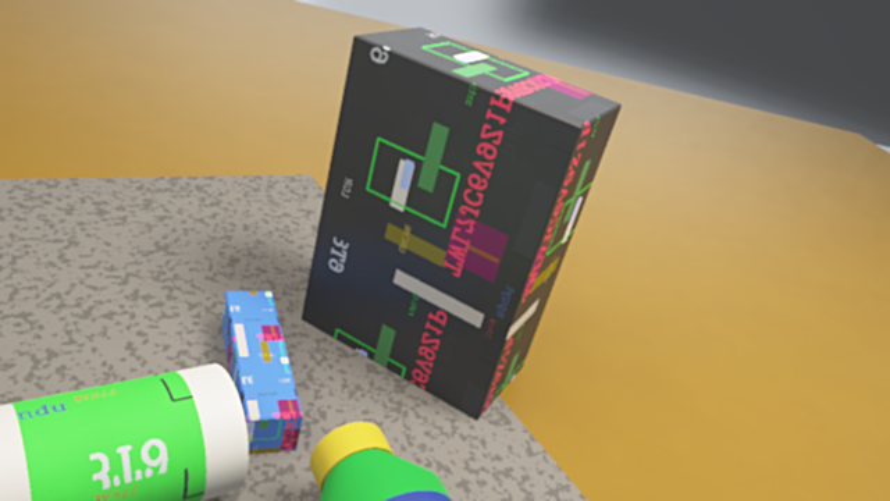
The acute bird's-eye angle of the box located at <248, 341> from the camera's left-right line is 70 degrees.
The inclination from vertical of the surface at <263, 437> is 0 degrees.
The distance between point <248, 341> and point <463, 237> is 0.109 m.
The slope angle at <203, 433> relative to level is 44 degrees.
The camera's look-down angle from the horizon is 28 degrees.
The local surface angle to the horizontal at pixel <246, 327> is 0 degrees.
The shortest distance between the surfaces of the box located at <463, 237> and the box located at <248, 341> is 0.019 m.
